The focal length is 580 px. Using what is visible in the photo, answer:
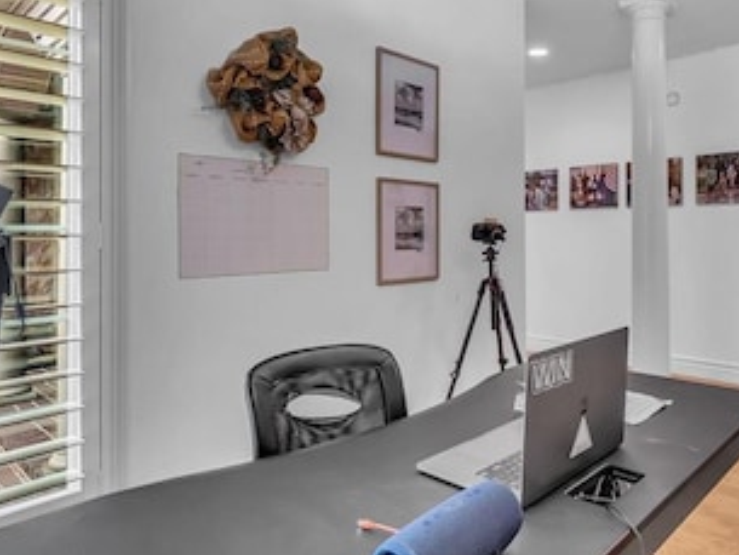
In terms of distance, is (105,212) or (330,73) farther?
(330,73)

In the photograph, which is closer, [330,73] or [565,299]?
[330,73]

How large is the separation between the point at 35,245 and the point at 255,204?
0.69 meters

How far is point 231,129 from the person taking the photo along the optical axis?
225 cm

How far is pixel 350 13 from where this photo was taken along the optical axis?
256 cm

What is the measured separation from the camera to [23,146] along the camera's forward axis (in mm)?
1927

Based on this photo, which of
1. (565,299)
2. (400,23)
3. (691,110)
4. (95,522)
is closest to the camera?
(95,522)

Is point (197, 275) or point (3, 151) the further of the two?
point (197, 275)

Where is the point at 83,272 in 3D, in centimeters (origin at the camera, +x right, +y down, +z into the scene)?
(-81, -3, 197)

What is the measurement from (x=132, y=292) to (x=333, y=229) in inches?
32.0

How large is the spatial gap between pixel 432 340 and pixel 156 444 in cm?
133

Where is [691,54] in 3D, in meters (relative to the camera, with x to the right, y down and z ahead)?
(2.59, -1.80, 4.13)

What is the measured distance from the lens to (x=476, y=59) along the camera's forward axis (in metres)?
3.11

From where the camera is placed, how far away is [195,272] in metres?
2.22

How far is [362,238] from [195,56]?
0.98 meters

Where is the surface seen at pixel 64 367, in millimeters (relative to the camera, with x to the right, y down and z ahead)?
(-861, 247, 1994)

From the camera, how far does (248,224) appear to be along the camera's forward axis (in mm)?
2331

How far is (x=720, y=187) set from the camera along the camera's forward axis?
13.4 ft

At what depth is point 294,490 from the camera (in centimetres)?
120

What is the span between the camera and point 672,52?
13.5ft

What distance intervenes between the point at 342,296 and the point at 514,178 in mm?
1395

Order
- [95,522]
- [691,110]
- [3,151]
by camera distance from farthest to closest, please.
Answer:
[691,110], [3,151], [95,522]

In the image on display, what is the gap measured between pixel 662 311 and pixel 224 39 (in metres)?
2.79
